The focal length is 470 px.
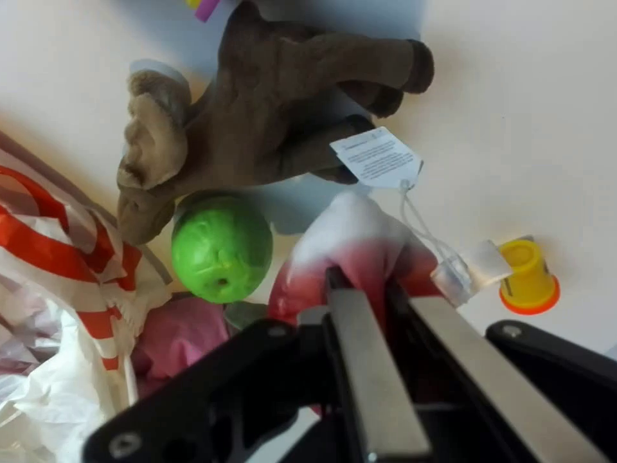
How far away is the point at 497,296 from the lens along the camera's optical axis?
49.2cm

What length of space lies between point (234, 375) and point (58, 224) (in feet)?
0.908

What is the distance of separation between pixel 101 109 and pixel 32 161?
0.240ft

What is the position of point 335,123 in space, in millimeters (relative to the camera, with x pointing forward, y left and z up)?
(316, -17, 72)

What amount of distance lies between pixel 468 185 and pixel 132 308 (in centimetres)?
29.2

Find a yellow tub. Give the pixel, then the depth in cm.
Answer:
[525, 280], 42.7 cm

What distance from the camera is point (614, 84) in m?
0.336

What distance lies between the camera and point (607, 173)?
392 millimetres

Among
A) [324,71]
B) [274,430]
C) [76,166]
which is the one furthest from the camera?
[76,166]

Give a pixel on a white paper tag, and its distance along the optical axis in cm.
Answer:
(377, 158), 32.0 cm

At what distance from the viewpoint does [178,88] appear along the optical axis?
0.297 m

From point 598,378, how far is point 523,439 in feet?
0.130

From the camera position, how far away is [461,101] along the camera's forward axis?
13.17 inches

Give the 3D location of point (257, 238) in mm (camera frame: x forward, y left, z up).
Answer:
(333, 37, -5)

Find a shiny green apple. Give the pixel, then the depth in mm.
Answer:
(222, 249), 319 mm

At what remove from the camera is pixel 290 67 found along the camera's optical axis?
257 millimetres

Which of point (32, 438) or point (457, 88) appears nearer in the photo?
point (457, 88)

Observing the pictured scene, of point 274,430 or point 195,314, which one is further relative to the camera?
point 195,314

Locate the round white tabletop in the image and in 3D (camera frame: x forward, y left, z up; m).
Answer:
(589, 148), at (0.373, -0.211, 0.063)

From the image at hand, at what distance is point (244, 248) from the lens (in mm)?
325

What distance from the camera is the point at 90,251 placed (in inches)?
13.73

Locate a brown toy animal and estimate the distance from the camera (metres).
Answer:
(261, 109), 0.270 metres
